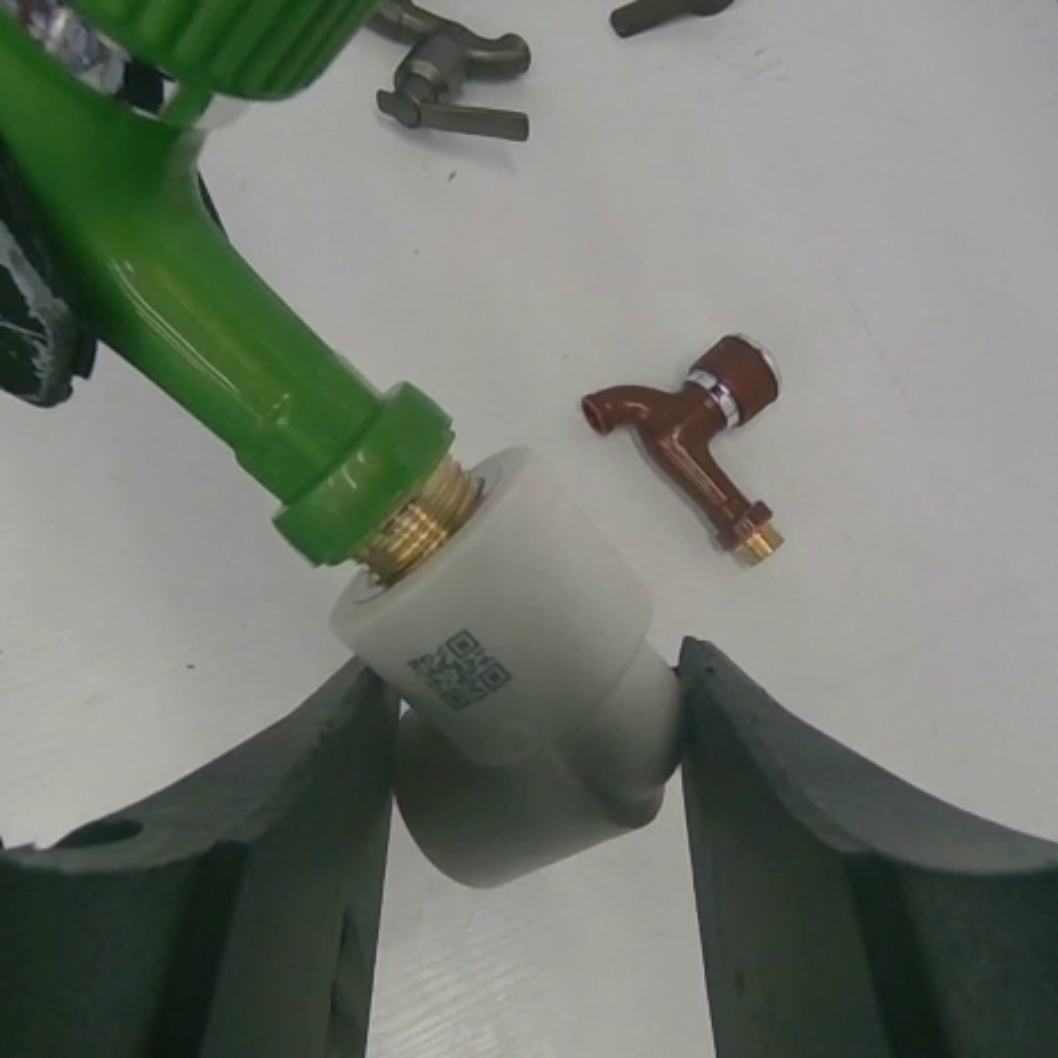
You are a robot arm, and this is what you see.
The width across the white elbow fitting works out to 36 mm.
A string stretched from the white elbow fitting at (539, 730) to the bright green plastic faucet at (343, 450) would measure 44 mm.
The bright green plastic faucet lies at roughly 107 mm from the camera.
In camera coordinates, the white elbow fitting has a depth of 118 mm.
